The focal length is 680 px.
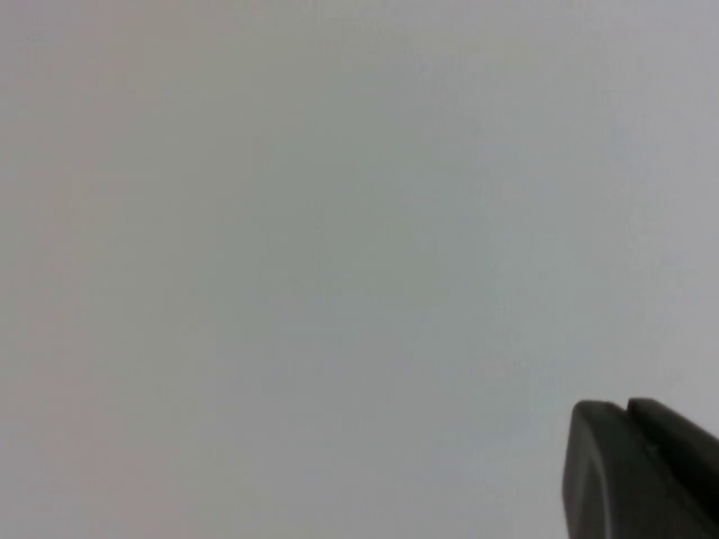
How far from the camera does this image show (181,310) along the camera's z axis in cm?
45.1

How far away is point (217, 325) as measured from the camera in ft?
1.481

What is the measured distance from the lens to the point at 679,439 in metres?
0.094

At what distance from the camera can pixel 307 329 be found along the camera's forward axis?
45.1 cm

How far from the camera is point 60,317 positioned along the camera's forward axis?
1.483ft

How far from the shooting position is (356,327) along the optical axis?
45.0cm

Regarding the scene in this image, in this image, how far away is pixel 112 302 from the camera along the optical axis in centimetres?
45.1

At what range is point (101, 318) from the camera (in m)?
0.452

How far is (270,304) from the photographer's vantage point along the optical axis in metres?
0.450
